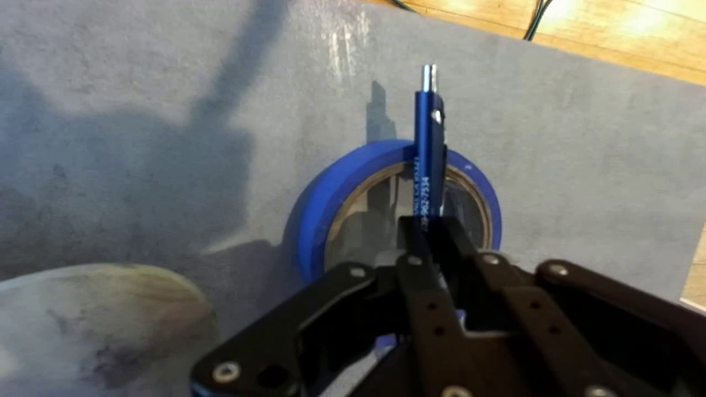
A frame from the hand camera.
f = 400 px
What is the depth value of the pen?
From the viewpoint of this photo, the pen is 6.2 inches away.

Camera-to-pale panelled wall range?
This image doesn't seem to have a pale panelled wall in it.

